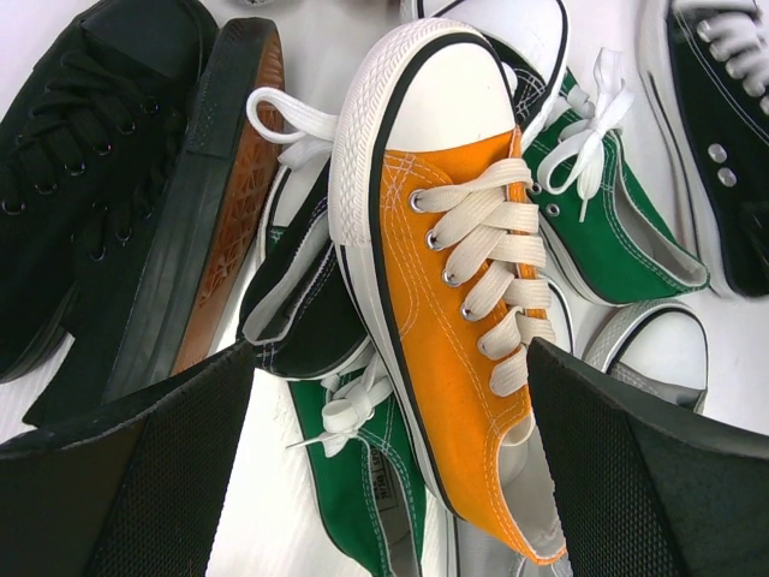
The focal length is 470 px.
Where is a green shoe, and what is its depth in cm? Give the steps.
Position in the image: (615, 249)
Endpoints: (560, 96), (644, 299)
Size in the image = sqrt((644 - 560)^2 + (299 - 96)^2) = 220 px
True size: about 13.6 cm
Depth = focal length * true size / size in the image = 470 * 13.6 / 220 = 29.1 cm
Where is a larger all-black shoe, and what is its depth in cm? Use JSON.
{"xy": [91, 129], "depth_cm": 23.1}
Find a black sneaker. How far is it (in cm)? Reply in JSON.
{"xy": [703, 53], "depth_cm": 29.1}
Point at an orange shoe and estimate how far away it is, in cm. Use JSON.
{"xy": [434, 222], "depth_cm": 18.6}
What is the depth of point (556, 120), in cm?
27.7
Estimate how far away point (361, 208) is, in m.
0.181
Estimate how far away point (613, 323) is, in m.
0.325
